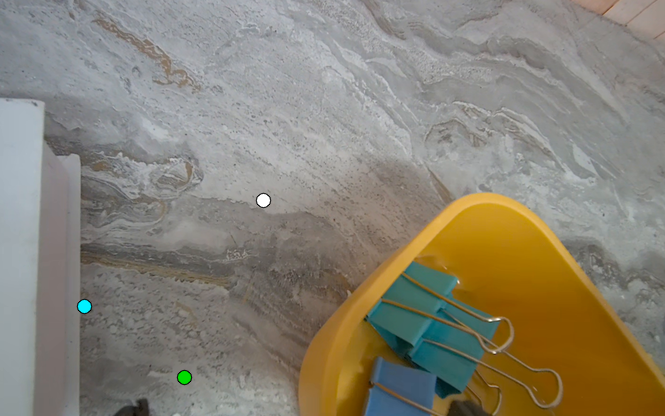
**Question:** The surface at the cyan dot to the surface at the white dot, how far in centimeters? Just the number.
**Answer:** 10.2

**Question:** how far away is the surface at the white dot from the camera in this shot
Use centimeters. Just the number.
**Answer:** 18.6

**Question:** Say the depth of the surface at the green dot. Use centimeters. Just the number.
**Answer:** 14.2

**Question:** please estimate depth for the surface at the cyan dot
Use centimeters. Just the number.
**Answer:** 13.5

